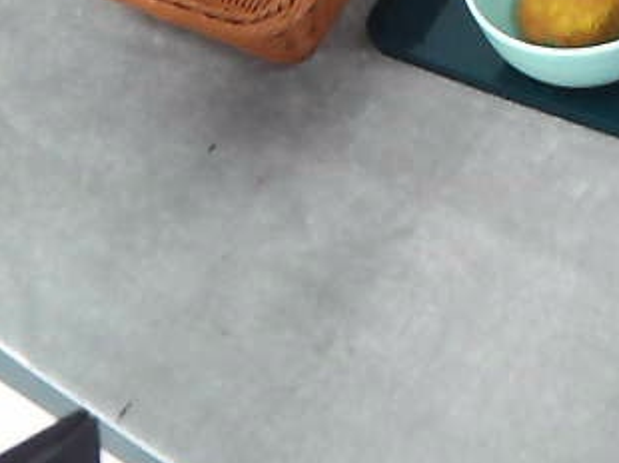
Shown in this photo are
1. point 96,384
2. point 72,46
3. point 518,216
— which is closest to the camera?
point 518,216

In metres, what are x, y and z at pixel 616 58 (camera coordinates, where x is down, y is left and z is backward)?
(-0.083, -0.145, -0.414)

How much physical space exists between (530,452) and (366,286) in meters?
0.12

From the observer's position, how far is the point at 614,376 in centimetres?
38.7

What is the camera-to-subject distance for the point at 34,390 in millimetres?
489

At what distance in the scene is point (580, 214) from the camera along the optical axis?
0.43 m

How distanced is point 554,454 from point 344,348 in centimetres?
11.3

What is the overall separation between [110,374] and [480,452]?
0.20m

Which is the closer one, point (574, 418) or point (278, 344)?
point (574, 418)

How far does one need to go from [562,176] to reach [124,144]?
0.856 feet

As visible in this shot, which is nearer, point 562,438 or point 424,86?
point 562,438

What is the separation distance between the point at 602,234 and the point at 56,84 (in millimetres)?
361

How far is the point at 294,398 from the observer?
17.06 inches

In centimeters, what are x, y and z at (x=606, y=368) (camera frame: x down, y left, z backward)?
(6.1, -13.2, -39.0)

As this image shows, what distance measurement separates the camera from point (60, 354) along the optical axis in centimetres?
49.1

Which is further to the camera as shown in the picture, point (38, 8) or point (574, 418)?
point (38, 8)

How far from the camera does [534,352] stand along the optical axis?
0.41 m

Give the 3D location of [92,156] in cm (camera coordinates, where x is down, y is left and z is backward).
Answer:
(-4.5, 12.7, -55.8)

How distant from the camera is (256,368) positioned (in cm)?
44.9

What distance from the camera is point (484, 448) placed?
391mm

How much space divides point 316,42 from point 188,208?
125mm

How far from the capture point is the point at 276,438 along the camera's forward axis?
0.43 metres

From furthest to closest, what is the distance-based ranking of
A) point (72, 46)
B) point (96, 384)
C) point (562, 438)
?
1. point (72, 46)
2. point (96, 384)
3. point (562, 438)
